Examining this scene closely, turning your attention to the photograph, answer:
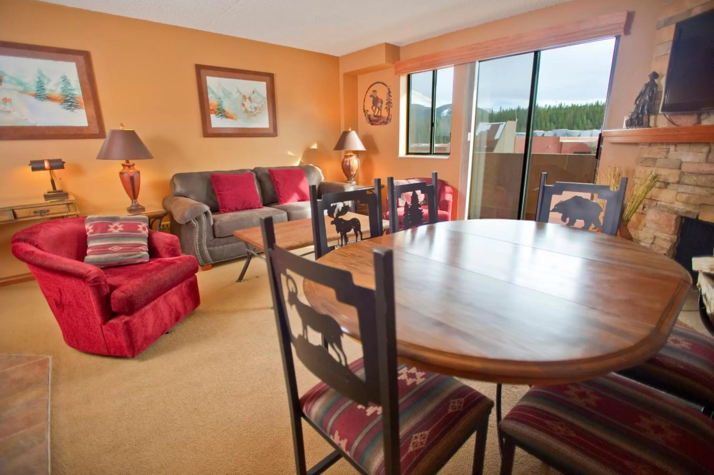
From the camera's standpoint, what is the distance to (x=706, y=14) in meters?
2.20

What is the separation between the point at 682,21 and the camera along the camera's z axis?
236 centimetres

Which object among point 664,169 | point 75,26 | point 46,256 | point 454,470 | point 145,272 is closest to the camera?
point 454,470

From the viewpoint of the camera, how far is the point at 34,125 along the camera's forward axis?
3.03 meters

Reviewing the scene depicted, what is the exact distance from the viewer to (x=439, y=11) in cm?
331

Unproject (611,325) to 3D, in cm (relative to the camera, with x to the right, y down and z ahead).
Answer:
(61, 21, 79)

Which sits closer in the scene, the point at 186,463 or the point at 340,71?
the point at 186,463

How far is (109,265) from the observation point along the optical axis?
7.33 ft

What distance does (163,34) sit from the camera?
3564mm

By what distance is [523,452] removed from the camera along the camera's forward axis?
54.2 inches

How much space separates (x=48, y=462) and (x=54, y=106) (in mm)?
3208

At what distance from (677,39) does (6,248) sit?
5777 mm

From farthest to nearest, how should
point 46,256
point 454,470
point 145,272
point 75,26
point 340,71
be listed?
point 340,71 → point 75,26 → point 145,272 → point 46,256 → point 454,470

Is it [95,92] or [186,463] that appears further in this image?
[95,92]

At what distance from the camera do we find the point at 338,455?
3.62 feet

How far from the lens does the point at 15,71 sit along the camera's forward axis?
9.53 ft

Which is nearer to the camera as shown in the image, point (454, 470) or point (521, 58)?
point (454, 470)

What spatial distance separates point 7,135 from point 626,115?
5.48 meters

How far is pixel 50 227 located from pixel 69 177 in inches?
59.4

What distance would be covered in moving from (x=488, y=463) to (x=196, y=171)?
13.0ft

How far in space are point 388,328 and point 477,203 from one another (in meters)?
4.08

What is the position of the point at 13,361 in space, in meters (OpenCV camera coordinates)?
(-2.01, 0.72, 1.93)

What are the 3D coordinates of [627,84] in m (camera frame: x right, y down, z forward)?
(2.36, -1.34, 2.88)
